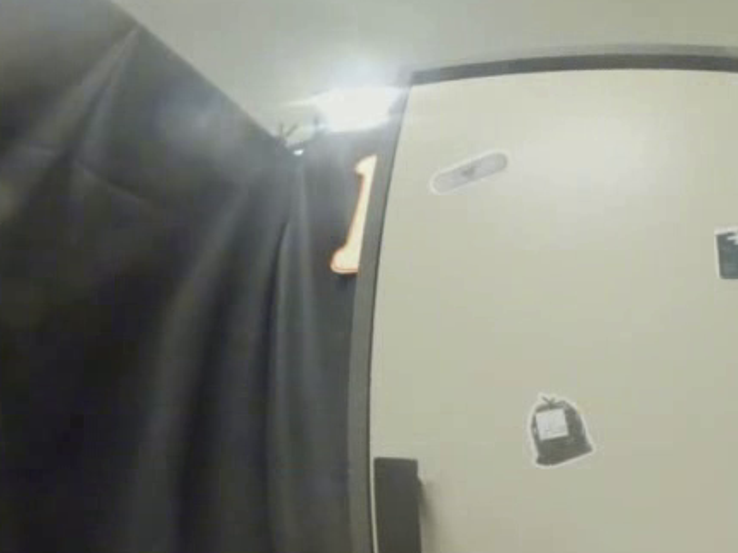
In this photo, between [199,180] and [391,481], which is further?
[199,180]

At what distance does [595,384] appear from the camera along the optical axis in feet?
1.051

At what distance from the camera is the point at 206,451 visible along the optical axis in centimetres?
103.9

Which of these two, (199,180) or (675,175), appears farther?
(199,180)

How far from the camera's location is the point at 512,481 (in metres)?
0.325

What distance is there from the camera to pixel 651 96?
0.373 m

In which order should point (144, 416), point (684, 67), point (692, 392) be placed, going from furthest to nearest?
point (144, 416) > point (684, 67) > point (692, 392)

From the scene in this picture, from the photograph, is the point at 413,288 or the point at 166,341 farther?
the point at 166,341

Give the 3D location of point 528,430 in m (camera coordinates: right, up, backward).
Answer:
(0.098, -0.111, -0.331)

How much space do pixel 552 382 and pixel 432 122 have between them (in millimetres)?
260

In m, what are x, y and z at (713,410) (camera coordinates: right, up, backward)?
(0.204, -0.089, -0.280)

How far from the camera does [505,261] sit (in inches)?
14.81

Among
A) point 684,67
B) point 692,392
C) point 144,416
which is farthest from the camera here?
point 144,416

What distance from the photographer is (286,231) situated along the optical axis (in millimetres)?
1332

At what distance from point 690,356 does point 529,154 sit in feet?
0.673

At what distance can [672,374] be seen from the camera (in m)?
0.299

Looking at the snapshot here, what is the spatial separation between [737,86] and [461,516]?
0.416m

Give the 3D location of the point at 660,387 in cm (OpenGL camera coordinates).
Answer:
(17.5, -7.6, -30.0)

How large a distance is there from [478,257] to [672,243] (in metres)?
0.132

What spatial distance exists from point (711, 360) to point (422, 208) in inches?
9.53

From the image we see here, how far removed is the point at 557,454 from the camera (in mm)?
317

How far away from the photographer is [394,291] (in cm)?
40.8

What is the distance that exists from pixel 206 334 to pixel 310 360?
0.764ft
